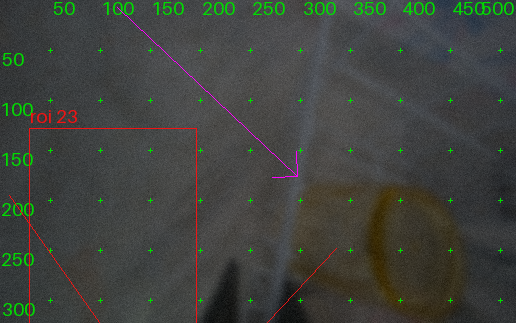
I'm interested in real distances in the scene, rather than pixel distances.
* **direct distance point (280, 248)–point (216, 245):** 11.2 centimetres.
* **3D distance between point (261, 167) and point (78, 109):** 17.5 centimetres.
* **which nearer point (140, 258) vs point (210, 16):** Point (140, 258).
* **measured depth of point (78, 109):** 15.9 centimetres.
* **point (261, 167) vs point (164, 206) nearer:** Point (164, 206).
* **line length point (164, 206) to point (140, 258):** 4.3 centimetres.
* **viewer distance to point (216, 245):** 17.1 centimetres.
